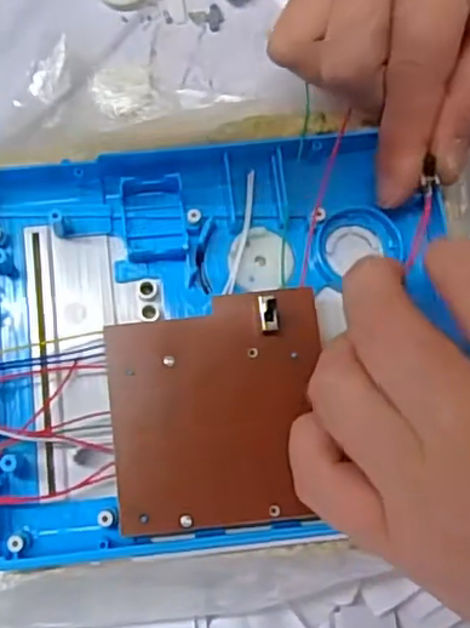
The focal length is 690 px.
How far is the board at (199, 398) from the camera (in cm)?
22.8
